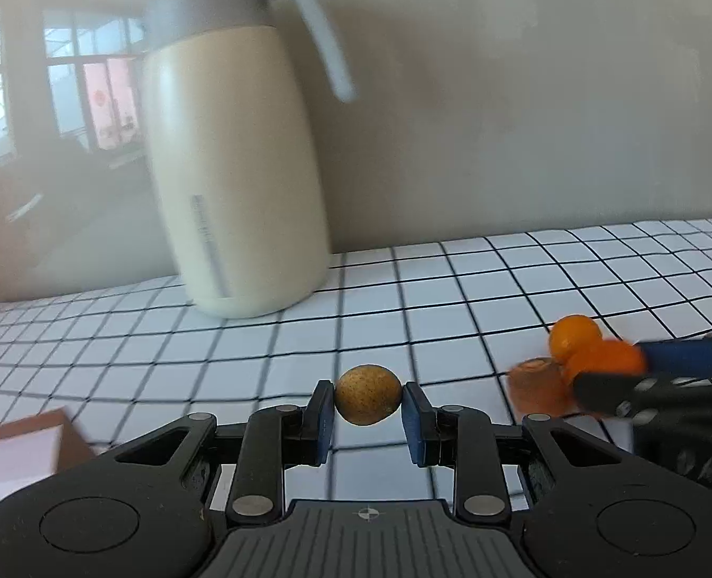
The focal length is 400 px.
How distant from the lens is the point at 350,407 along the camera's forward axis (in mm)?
140

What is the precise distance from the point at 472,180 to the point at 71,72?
1.497ft

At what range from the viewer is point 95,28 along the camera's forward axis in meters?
0.283

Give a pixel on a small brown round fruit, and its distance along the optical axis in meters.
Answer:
(368, 394), 0.140 meters

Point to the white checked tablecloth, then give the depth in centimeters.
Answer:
(475, 291), 30.0 centimeters

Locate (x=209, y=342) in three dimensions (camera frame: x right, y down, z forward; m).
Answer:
(-0.112, 0.041, 0.286)

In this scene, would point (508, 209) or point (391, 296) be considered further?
point (508, 209)

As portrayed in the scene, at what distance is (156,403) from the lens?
0.763ft

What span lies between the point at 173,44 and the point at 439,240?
0.310 meters

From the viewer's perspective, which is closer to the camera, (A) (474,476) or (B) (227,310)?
(A) (474,476)

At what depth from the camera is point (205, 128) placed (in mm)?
238

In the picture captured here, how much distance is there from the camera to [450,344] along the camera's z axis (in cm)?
25.0

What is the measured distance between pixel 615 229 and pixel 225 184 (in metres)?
0.393

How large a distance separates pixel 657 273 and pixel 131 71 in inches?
21.44

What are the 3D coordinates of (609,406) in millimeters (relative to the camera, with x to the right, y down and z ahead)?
(103, 48, 132)

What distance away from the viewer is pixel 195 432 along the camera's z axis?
86mm

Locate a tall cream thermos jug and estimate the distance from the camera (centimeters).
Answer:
(235, 170), 25.3 centimeters

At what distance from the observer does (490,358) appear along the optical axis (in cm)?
23.3

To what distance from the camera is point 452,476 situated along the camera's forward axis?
0.545 feet

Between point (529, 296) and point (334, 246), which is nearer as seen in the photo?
point (529, 296)
